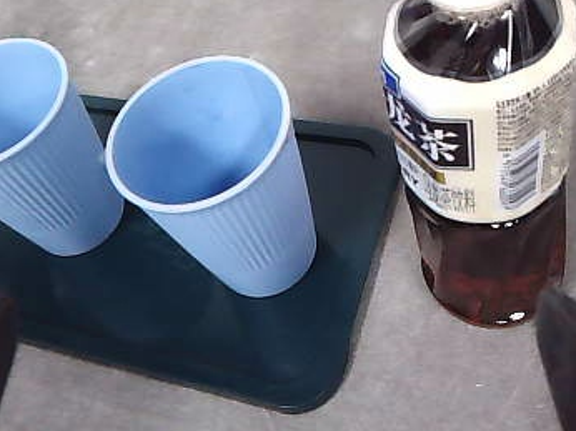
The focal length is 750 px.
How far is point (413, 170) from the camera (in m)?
0.274
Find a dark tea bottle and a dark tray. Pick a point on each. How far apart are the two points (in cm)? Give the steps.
Dark tea bottle: pixel (480, 47), depth ~ 21.9 cm
Dark tray: pixel (135, 305), depth ~ 39.9 cm
Offset across the image ~ 17.7 cm
Depth offset = 39.9 - 21.9 = 18.0 cm
Total distance = sqrt(offset across the image**2 + depth offset**2) = sqrt(17.7**2 + 18.0**2) = 25.2 cm
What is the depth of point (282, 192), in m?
0.322
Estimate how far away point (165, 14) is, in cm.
53.8
